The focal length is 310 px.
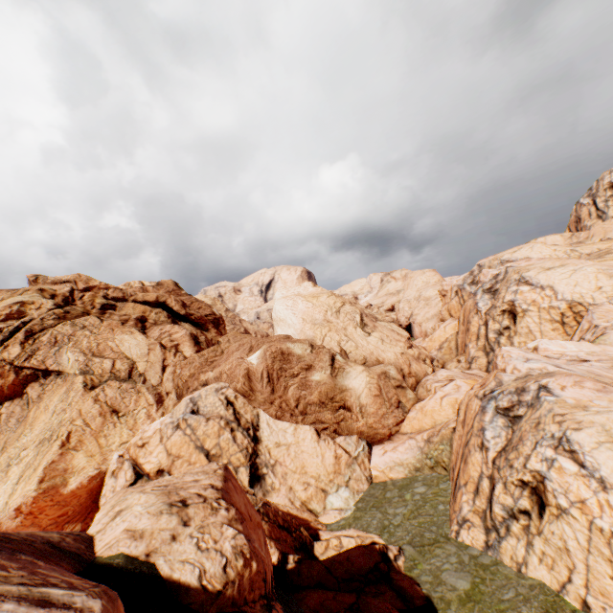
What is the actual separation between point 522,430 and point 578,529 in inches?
170

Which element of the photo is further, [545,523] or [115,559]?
[545,523]

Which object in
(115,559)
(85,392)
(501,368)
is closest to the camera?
(115,559)

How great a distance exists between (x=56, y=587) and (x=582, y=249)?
196 ft

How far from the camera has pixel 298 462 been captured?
26.2m

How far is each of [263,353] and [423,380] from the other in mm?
18330

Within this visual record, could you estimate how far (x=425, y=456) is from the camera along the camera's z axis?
24922 mm

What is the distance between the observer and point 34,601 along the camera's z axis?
3000 millimetres

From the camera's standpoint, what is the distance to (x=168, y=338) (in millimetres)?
39094

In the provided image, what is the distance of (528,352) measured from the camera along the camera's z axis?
2128cm

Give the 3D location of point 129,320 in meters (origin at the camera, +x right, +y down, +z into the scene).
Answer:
(-22.59, 1.78, 39.19)

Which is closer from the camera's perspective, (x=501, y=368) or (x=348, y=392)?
(x=501, y=368)

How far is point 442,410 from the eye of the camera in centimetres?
2800

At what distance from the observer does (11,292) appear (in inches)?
1375

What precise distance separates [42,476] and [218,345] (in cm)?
1973

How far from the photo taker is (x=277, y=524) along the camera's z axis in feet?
55.9

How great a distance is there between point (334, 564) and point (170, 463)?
1544 centimetres

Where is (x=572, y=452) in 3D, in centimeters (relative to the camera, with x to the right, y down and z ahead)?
(1102, 606, 1271)

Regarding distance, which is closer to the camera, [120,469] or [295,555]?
[295,555]

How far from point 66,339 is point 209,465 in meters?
31.0

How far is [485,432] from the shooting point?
17.2 meters

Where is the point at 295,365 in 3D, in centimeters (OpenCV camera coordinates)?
(-110, 589, 3066)

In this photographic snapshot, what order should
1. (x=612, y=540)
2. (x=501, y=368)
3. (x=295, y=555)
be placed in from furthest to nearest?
1. (x=501, y=368)
2. (x=295, y=555)
3. (x=612, y=540)
